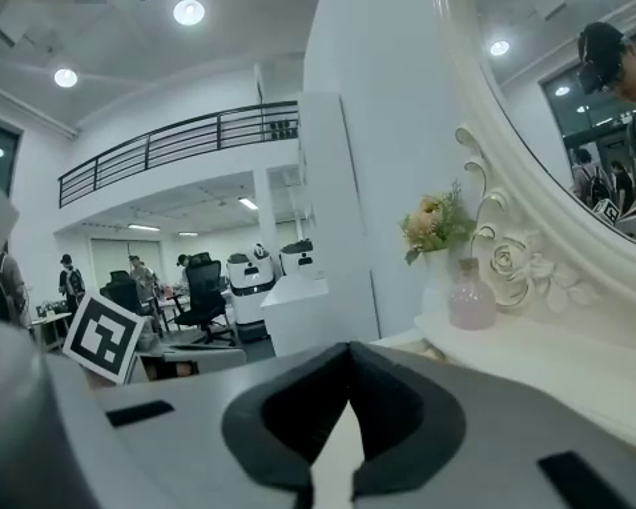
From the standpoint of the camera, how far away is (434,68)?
0.960 ft

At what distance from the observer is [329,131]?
1000mm

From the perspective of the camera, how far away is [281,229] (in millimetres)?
4235

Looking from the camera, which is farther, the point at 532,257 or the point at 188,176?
the point at 188,176

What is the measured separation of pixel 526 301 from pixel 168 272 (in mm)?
5787

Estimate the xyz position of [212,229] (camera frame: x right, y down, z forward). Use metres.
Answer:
(-2.454, -0.549, 4.445)

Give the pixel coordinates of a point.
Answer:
(351,348)

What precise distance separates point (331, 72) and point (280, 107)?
268.5cm

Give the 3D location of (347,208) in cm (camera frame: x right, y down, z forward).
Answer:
(15.3, -24.1, 102.0)

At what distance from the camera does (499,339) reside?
0.193 meters

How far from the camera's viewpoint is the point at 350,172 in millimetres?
1014

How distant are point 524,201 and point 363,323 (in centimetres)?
98.4

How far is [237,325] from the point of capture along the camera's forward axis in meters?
2.398

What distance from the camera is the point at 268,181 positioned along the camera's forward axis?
3.072 meters

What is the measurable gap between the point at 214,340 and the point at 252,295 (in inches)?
30.83

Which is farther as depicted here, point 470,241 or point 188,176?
point 188,176

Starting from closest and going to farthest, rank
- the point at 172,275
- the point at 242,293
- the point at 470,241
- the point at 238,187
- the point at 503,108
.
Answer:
the point at 503,108
the point at 470,241
the point at 242,293
the point at 238,187
the point at 172,275

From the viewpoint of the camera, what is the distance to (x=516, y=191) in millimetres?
182
